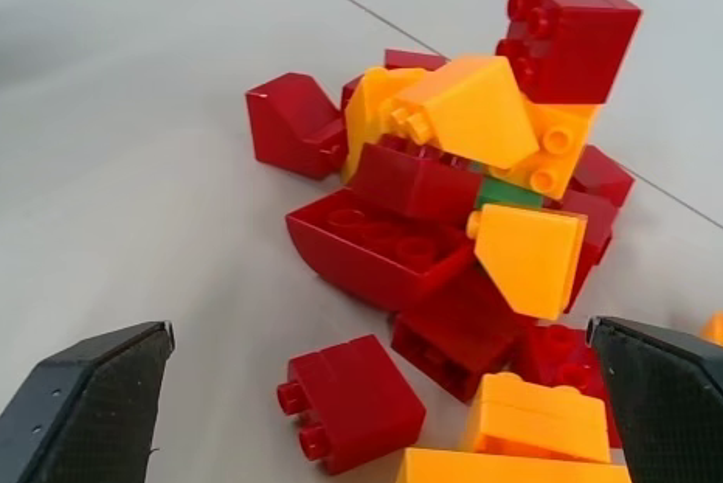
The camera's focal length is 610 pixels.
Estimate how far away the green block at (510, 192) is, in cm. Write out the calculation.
Physical span: about 1.6 cm
Endpoints: (480, 192), (536, 192)
Apparent span = 536 - 480 = 56 px
Distance from the camera = focal length * physical span / apparent span = 610 * 1.6 / 56 = 17.4 cm
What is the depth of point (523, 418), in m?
0.145
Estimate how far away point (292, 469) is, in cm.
16.4
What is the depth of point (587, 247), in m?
0.200
